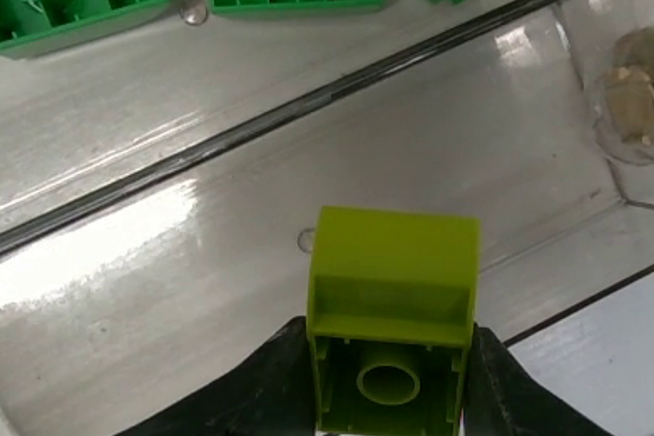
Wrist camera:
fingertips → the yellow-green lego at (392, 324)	23 mm
